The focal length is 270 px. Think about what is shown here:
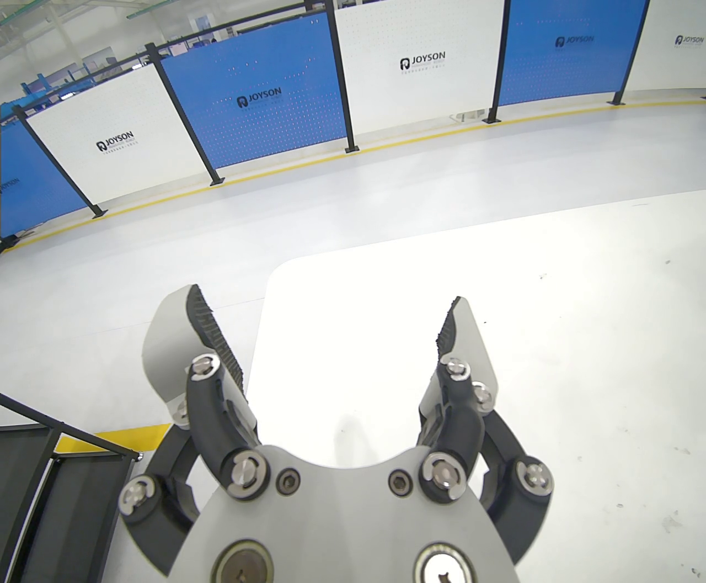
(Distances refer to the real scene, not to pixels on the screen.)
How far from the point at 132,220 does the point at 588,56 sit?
4.655 metres

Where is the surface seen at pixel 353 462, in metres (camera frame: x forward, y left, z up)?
(0.234, -0.009, -0.147)

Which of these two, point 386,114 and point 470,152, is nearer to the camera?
point 470,152

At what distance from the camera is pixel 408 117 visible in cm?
253.6

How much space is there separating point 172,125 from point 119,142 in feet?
1.747

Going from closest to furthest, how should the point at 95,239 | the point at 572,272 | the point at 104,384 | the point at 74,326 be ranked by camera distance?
the point at 572,272
the point at 104,384
the point at 74,326
the point at 95,239

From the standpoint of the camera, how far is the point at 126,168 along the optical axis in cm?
244.8

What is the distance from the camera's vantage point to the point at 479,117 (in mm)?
2667

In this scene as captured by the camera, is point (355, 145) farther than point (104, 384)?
Yes

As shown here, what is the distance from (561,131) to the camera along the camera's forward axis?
2217 mm

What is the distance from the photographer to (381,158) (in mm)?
2391

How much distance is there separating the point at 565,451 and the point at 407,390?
0.463ft

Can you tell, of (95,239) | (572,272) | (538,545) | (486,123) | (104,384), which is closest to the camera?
(538,545)

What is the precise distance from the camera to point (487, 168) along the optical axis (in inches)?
77.35

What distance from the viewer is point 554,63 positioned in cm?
227.7

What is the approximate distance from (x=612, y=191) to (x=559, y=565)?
2240 mm

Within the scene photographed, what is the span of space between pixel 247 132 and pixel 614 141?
3.180 meters

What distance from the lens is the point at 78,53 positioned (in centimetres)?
196.9

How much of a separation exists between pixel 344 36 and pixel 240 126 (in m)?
1.147

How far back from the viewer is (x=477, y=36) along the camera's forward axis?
208.8 cm

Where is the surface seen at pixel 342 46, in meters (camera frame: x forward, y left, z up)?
(2.049, 0.005, 2.057)

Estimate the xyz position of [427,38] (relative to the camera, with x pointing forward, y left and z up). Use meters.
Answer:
(2.073, -0.705, 2.171)

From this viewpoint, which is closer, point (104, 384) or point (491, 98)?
point (104, 384)
